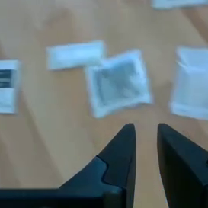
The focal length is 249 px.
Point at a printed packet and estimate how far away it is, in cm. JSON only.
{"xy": [119, 82], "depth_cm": 23.0}
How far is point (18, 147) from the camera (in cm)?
24.9
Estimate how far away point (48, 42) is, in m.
0.257
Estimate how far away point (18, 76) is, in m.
0.261
